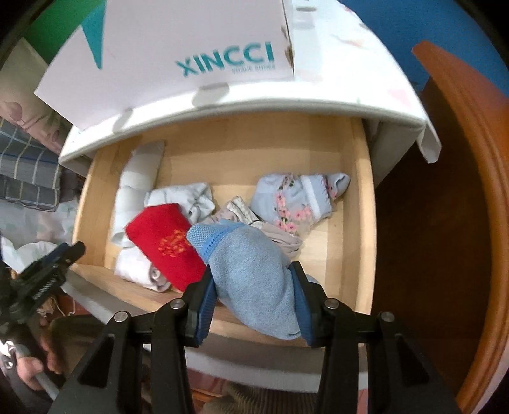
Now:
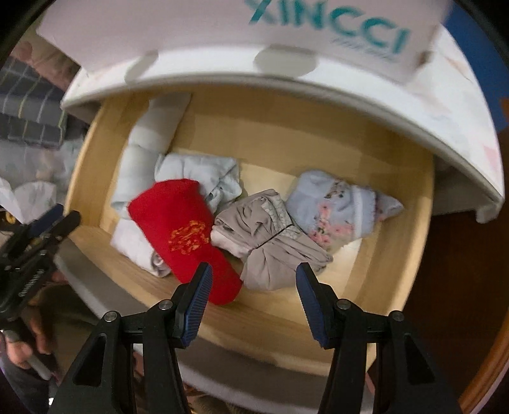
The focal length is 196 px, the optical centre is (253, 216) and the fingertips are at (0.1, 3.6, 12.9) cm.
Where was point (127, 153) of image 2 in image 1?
[120, 194]
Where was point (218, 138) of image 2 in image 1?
[190, 171]
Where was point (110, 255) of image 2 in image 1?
[115, 280]
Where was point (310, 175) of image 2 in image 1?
[265, 179]
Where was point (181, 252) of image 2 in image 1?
[170, 255]
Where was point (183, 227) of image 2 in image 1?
[169, 235]
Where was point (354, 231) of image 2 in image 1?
[313, 211]
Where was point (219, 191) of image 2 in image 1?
[196, 209]
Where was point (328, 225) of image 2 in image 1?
[287, 212]
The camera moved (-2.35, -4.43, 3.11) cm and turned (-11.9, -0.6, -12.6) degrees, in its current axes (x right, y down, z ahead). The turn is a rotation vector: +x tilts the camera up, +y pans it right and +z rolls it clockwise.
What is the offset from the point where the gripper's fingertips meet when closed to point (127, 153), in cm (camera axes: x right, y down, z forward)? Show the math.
In image 1: (120, 194)
Lens distortion: noticeable, but triangulation still works here
Without the rotation = (120, 194) rotated by (11.9, 0.6, 12.6) degrees = (128, 121)
Disparity in y = 121 - 153 = -32 px
Pixels from centre = 121 - 216 = -95 px
Depth = (focal length · move down - pixels from centre · move ahead) / disparity = (196 · (-4.43) - (-95) · 3.11) / (-32) = (-868.28 - (-295.45)) / (-32) = -572.83 / (-32) = 17.9 cm
Right of the camera ≈ -14.2 cm
Down from the camera ≈ -7.0 cm
From the fingertips = (right, down, depth) - fingertips = (-14.2, -7.0, 17.9) - (0.1, 3.6, 12.9) = (-14.3, -10.6, 5.0) cm
Would closing now pinch that exact spot? no
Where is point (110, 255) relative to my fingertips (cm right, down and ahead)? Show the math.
In image 1: (115, 280)
Lens distortion: noticeable, but triangulation still works here
Without the rotation = (115, 280) rotated by (11.9, 0.6, 12.6) degrees = (116, 208)
Disparity in y = 208 - 255 = -47 px
Pixels from centre = 208 - 216 = -8 px
Depth = (focal length · move down - pixels from centre · move ahead) / disparity = (196 · (-4.43) - (-8) · 3.11) / (-47) = (-868.28 - (-24.88)) / (-47) = -843.4 / (-47) = 17.9 cm
Right of the camera ≈ -16.5 cm
Down from the camera ≈ 4.5 cm
From the fingertips = (right, down, depth) - fingertips = (-16.5, 4.5, 17.9) - (0.1, 3.6, 12.9) = (-16.6, 0.9, 5.0) cm
Would closing now pinch that exact spot? no
